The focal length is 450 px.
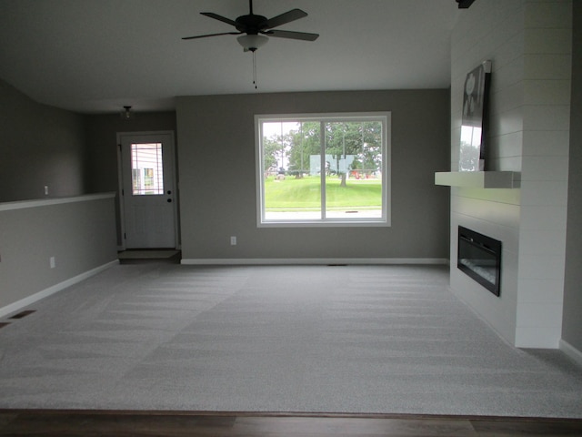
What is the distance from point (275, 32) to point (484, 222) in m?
2.38

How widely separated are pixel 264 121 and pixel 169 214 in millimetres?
2636

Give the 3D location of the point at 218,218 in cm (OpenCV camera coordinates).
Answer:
(-107, -1, 659)

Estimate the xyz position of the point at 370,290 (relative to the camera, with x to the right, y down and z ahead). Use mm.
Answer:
(880, 799, 4945)

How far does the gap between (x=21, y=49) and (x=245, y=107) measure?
2.78 m

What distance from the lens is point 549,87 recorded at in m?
3.11

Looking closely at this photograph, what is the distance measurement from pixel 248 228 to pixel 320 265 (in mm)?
1182

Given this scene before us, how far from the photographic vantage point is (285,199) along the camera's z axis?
6.64 meters

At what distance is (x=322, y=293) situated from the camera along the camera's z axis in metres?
4.87

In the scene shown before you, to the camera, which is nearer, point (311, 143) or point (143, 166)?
point (311, 143)

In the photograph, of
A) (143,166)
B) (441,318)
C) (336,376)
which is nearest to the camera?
(336,376)

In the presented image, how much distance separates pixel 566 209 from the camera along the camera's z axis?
10.4ft

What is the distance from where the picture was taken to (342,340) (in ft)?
11.5

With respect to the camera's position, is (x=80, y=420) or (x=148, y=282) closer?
(x=80, y=420)

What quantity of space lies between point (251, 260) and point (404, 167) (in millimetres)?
2579

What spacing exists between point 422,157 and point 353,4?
8.95 feet

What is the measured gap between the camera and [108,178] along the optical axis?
798cm

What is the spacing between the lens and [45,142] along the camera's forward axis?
265 inches

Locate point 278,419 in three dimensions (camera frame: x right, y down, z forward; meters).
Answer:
(-0.07, 1.08, 2.40)

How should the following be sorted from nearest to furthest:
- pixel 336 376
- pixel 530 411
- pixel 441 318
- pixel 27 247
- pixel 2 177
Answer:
pixel 530 411, pixel 336 376, pixel 441 318, pixel 27 247, pixel 2 177

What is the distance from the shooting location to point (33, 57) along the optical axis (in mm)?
5152

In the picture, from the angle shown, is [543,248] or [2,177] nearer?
[543,248]

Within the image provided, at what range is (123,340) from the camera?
11.7 feet
